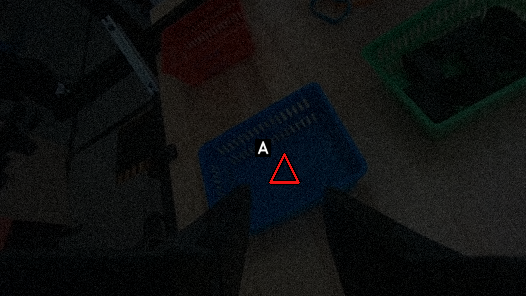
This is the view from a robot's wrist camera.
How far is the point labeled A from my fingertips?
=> 20.1cm
